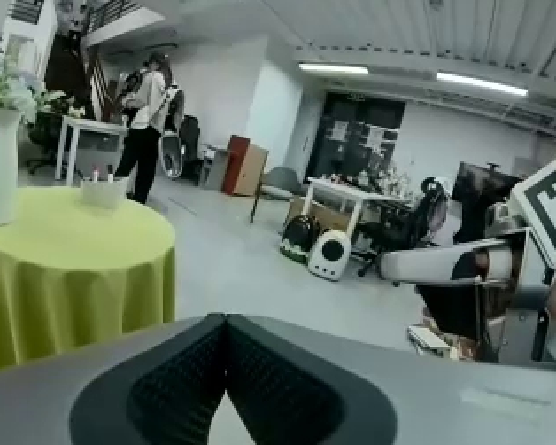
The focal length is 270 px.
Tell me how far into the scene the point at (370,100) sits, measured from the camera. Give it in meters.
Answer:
It's roughly 4.724 m from the lens.
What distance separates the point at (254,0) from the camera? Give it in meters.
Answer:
Roughly 2.848 m from the viewpoint.
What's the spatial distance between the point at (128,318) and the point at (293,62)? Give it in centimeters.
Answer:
About 508.5 cm apart.
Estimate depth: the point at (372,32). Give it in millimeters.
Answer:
3122 mm, roughly.
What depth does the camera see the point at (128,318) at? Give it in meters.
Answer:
Somewhere near 0.501 m.
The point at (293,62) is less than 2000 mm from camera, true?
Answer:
No
